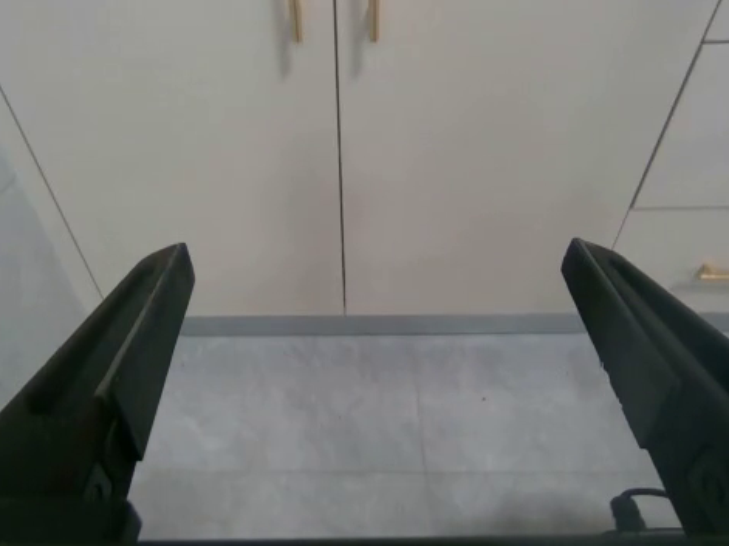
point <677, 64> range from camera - 0.589 m
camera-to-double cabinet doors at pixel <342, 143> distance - 0.647 m
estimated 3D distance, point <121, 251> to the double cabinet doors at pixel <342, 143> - 0.398 m
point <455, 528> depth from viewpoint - 0.725 m
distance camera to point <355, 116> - 0.625 m
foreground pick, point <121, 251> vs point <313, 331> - point <121, 251>
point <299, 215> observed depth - 0.727 m
